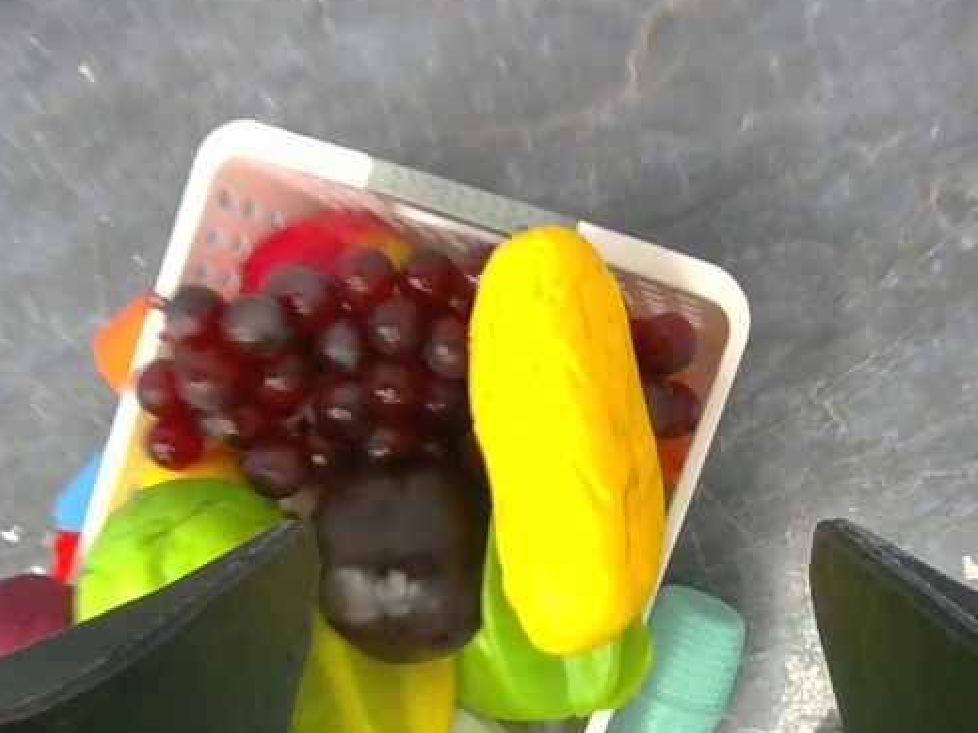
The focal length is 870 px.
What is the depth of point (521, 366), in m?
0.23
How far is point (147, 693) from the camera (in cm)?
9.0
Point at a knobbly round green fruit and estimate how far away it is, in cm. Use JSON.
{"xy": [183, 521], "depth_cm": 24.7}
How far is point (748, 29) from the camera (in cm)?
35.7
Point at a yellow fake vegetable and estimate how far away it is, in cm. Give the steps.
Pixel: (555, 380)
Opposite edges: (527, 232), (603, 642)
Apparent span = √((603 − 527)² + (642 − 232)²) = 417 px
Actual span ≈ 11.6 cm
Depth = focal length × actual span ÷ apparent span = 870 × 11.6 ÷ 417 = 24.2 cm
